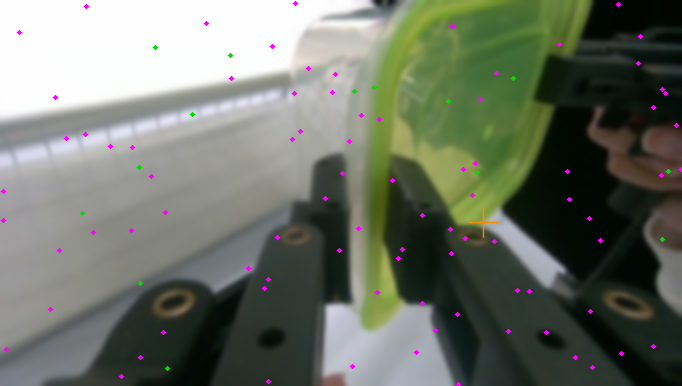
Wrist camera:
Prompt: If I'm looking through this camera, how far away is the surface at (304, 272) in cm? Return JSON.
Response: {"value_cm": 6.4}

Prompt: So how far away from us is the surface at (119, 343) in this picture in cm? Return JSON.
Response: {"value_cm": 5.1}

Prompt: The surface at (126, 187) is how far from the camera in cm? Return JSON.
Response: {"value_cm": 33.6}

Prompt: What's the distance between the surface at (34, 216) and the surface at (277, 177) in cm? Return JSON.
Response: {"value_cm": 22.5}

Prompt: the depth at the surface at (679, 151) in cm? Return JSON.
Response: {"value_cm": 17.1}

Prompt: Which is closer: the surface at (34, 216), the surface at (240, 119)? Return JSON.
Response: {"value": "surface at (34, 216)"}

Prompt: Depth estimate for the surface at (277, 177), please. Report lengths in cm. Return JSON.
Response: {"value_cm": 42.0}

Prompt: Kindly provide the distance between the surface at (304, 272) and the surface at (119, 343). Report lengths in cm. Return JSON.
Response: {"value_cm": 3.0}

